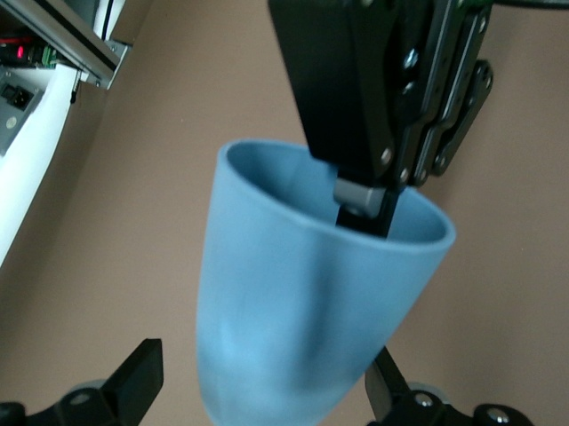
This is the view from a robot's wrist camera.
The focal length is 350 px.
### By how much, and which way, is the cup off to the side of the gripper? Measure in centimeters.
right: 1.7

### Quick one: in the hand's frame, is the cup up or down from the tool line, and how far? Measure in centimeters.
up: 3.6

